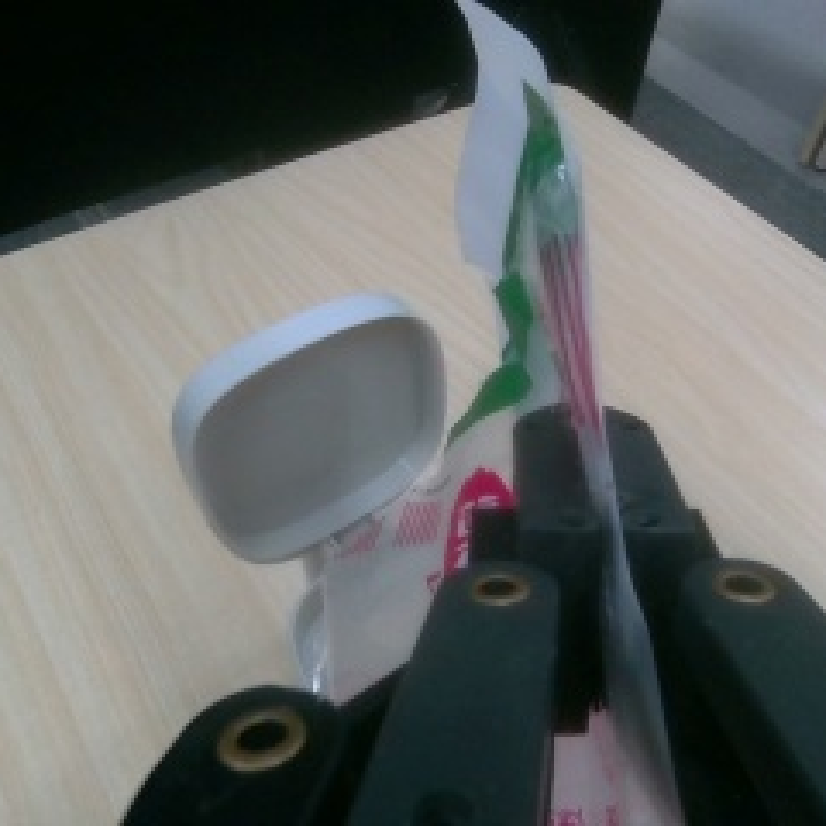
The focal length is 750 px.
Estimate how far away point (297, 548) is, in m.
0.220
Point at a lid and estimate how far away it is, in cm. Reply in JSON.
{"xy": [311, 411], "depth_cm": 19.3}
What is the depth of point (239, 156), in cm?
70.6
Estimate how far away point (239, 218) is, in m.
0.481
